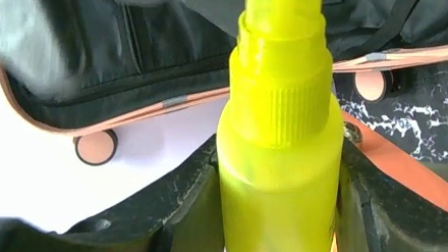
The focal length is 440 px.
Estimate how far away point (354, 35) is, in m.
0.54
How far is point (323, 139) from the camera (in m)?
0.10
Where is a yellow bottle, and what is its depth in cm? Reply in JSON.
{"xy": [281, 119], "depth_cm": 9.4}
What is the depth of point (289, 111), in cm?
9.3
